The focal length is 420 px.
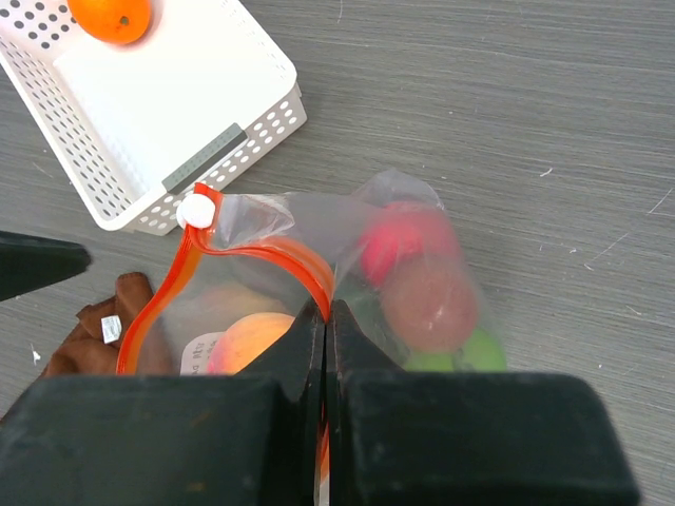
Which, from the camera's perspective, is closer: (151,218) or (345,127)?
(151,218)

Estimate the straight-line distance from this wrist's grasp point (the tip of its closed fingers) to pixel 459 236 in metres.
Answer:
0.252

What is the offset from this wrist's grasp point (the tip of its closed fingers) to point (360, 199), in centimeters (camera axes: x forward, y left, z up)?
(24.1, -2.9, 7.2)

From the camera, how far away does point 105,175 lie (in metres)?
0.417

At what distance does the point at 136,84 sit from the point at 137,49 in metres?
0.044

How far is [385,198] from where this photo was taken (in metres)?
0.386

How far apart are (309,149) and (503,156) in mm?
182

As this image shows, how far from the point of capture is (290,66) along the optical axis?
0.331 m

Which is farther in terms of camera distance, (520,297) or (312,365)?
(520,297)

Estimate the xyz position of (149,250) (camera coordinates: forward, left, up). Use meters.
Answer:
(0.424, 0.188, 0.008)

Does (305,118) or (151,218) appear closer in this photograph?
(151,218)

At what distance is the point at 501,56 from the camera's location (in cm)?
38.8

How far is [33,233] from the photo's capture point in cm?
45.3

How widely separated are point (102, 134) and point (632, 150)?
0.524 meters

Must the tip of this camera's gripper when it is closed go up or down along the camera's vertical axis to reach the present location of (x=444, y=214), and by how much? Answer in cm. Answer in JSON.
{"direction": "up", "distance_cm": 5.7}

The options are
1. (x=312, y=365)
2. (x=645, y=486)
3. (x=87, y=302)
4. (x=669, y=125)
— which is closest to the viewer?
(x=312, y=365)

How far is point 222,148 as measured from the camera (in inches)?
13.20

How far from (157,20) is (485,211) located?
0.414 meters

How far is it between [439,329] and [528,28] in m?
0.316

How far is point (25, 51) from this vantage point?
0.453m

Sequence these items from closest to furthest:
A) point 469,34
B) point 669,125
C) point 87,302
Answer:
point 669,125 < point 469,34 < point 87,302

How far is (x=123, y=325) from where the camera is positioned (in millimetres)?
401

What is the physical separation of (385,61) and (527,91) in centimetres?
13.7

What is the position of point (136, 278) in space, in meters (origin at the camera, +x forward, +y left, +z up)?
(0.410, 0.194, -0.021)

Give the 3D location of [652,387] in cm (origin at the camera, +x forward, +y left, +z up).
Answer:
(32.5, -25.4, -10.3)

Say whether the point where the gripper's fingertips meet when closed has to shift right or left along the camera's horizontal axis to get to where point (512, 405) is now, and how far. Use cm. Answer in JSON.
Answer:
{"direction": "right", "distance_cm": 1.7}

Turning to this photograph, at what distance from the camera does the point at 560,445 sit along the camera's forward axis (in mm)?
31
